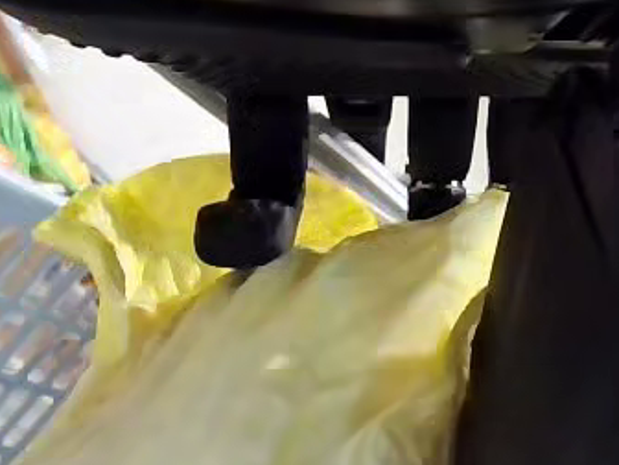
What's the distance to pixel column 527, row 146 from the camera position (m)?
0.065 m.
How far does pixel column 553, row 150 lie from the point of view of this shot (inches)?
2.3 in.
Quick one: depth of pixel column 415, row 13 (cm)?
5.2 cm.
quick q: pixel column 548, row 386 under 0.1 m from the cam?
Yes.
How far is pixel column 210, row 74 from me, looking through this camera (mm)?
81 mm.
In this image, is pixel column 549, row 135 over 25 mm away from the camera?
Yes.
